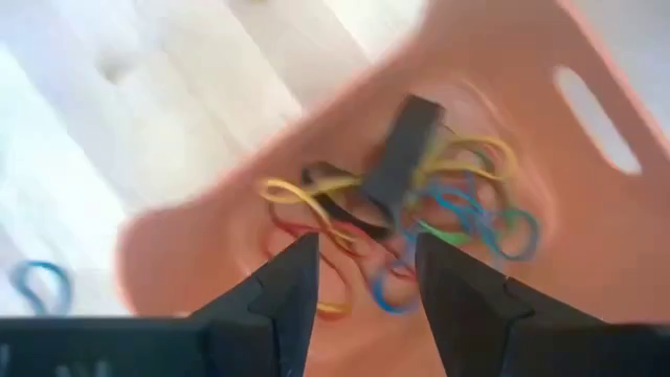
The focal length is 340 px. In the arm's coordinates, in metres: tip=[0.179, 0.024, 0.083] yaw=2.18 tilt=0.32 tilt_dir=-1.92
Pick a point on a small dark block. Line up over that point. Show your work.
Small dark block: pixel (403, 157)
Where the gripper would land: (379, 209)
Error right in the picture ≈ 0.011 m
Error up in the picture ≈ 0.026 m
Picture right, in the arm's axes = (cos(yaw), sin(yaw)) = (cos(2.18), sin(2.18)) = (-0.572, 0.820)
Picture up, in the arm's axes = (-sin(yaw), cos(yaw)) = (-0.820, -0.572)
Move = error right × picture right + error up × picture up = 0.011 × (-0.572, 0.820) + 0.026 × (-0.820, -0.572) = (-0.028, -0.006) m
Goal = tip + move = (0.179, 0.024) + (-0.028, -0.006) = (0.151, 0.018) m
Distance to move = √((-0.028)² + (-0.006)²) = 0.029 m
Already lined up (within 0.02 m)? 0.029 ≥ 0.02, so no
